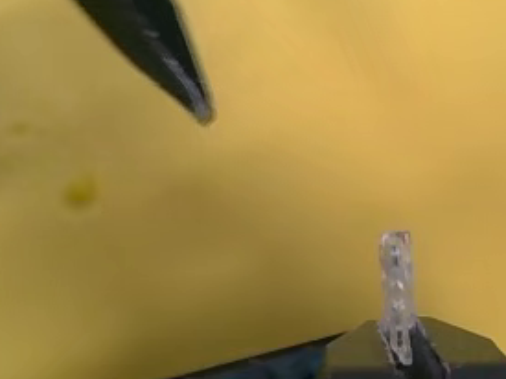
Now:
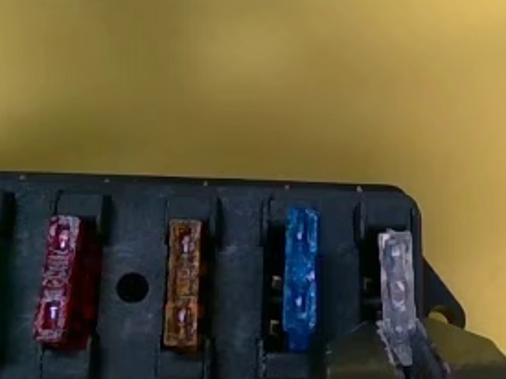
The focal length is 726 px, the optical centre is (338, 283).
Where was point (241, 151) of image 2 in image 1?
[289, 332]
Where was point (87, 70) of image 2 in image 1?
[169, 300]
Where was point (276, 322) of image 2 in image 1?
out of view
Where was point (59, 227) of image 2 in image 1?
out of view
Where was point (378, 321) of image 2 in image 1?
on the gripper
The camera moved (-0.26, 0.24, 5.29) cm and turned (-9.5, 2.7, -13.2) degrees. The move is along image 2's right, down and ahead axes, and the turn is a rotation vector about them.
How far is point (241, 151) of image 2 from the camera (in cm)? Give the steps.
Same point in image 1: (289, 332)
Lens distortion: small
Without the rotation = (289, 332) rotated by (9.5, -2.7, 13.2) degrees = (258, 196)
Disparity in y = 196 − 151 = 45 px
Pixels from centre = 196 − 283 = -87 px
Depth = (focal length × move down − pixels from centre × move ahead) / disparity = (726 × 0.24 − (-87) × 5.29) / 45 = (174.24 − (-460.23)) / 45 = 634.47 / 45 = 14.1 cm
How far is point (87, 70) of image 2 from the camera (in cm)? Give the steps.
Same point in image 1: (169, 300)
Lens distortion: small
Without the rotation = (169, 300) rotated by (9.5, -2.7, 13.2) degrees = (145, 135)
Disparity in y = 135 − 70 = 65 px
Pixels from centre = 135 − 283 = -148 px
Depth = (focal length × move down − pixels from centre × move ahead) / disparity = (726 × 0.24 − (-148) × 5.29) / 65 = (174.24 − (-782.92)) / 65 = 957.16 / 65 = 14.7 cm
